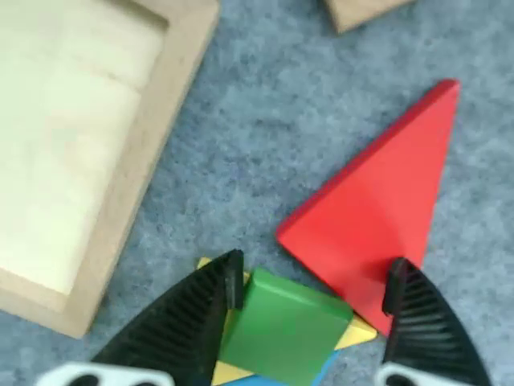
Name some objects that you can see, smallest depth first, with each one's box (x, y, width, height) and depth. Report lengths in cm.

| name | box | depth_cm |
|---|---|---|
| wooden tray | [0, 0, 219, 338] | 10.5 |
| red triangle block | [277, 80, 182, 255] | 10.8 |
| yellow block | [198, 257, 179, 129] | 12.5 |
| wooden block | [335, 314, 42, 36] | 12.5 |
| wooden block | [197, 257, 56, 128] | 13.2 |

